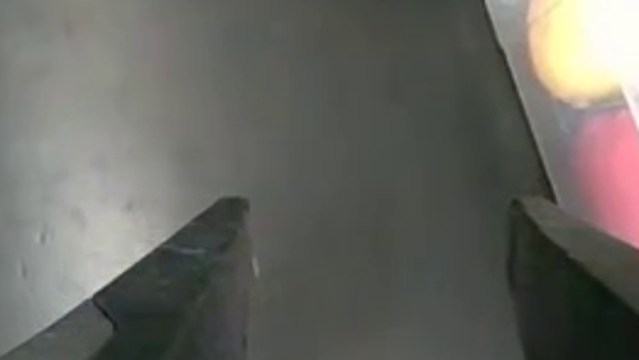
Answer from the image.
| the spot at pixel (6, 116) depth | 33.6 cm |
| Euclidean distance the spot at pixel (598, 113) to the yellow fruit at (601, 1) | 7.2 cm |
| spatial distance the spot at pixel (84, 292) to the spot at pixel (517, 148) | 19.2 cm |
